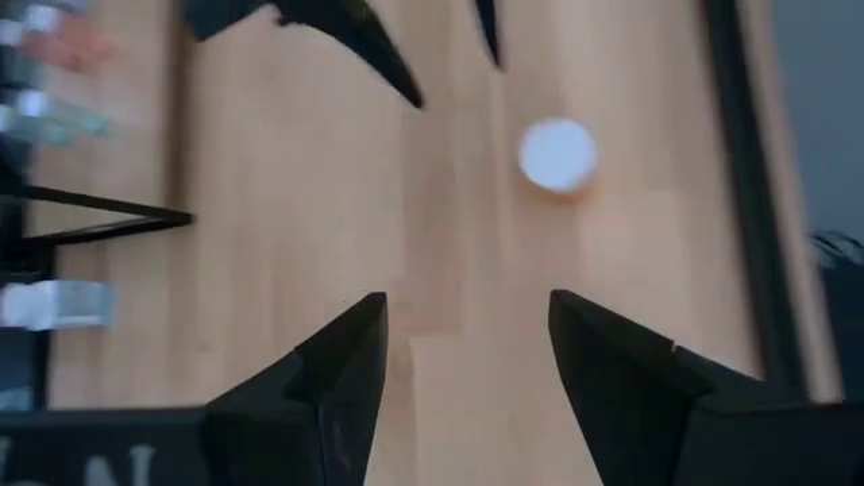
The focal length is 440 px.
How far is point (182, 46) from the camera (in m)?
0.500
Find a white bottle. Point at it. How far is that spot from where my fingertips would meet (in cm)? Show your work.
Where the fingertips would meet: at (473, 312), depth ≈ 10.9 cm
White bottle: at (51, 304), depth ≈ 43.6 cm
Ahead = object depth - fingertip depth = 43.6 - 10.9 = 32.7 cm
Right of the fingertips ≈ -39.5 cm
Down from the fingertips ≈ 4.9 cm
Straight-line distance = √(ahead² + right² + down²) = √(32.7² + (-39.5)² + 4.9²) = 51.5 cm
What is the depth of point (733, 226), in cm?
29.1
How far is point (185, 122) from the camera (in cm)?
48.7
